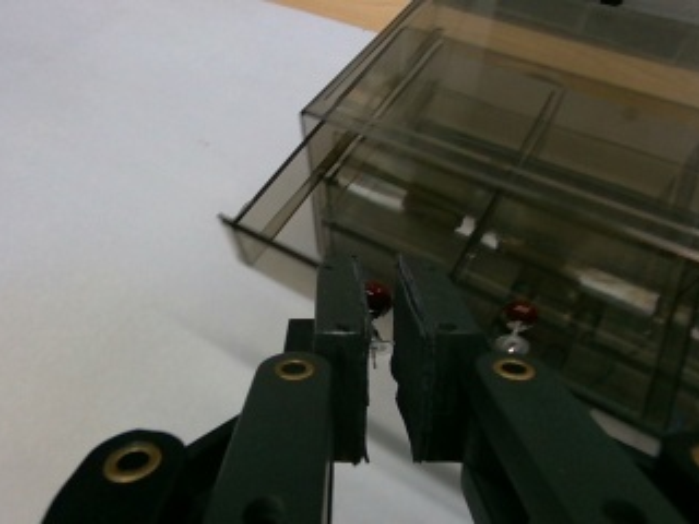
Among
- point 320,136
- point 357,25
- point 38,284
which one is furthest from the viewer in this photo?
point 357,25

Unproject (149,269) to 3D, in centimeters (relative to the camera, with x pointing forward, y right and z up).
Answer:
(27.2, -11.6, -0.4)

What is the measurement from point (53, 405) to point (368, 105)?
0.689ft

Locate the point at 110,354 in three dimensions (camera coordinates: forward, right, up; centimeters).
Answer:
(24.3, -12.5, -4.8)

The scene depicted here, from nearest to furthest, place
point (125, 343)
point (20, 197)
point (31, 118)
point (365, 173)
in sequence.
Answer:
point (365, 173) < point (125, 343) < point (20, 197) < point (31, 118)

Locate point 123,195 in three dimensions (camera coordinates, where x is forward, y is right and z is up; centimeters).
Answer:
(30.5, -14.8, 4.4)

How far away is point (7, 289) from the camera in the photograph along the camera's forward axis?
267 mm

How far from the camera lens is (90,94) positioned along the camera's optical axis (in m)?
0.365

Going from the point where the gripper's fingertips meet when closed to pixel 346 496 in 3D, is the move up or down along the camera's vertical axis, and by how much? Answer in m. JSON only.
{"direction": "down", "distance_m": 0.094}

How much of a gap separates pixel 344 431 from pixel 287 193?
12.2 centimetres

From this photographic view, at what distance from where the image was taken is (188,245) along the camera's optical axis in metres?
0.281

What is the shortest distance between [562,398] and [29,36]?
0.524m

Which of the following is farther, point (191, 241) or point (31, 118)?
point (31, 118)

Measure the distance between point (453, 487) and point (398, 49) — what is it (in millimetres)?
199

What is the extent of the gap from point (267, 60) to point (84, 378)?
276 mm

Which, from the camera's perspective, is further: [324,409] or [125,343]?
[125,343]

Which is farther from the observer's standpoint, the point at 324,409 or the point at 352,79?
the point at 352,79

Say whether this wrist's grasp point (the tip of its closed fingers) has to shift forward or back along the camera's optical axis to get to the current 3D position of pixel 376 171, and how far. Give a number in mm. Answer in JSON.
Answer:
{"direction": "forward", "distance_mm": 109}

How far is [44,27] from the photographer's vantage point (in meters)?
0.425

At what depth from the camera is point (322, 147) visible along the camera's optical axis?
194mm

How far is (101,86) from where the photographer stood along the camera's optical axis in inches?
14.64

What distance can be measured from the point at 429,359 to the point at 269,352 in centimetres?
17.6

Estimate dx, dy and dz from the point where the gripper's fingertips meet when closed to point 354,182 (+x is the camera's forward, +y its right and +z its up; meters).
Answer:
(0.116, -0.003, 0.045)

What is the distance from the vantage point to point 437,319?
0.080m

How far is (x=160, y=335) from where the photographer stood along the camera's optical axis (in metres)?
0.248

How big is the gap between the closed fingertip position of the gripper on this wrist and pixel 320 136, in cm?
9.7

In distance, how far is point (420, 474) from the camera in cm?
20.8
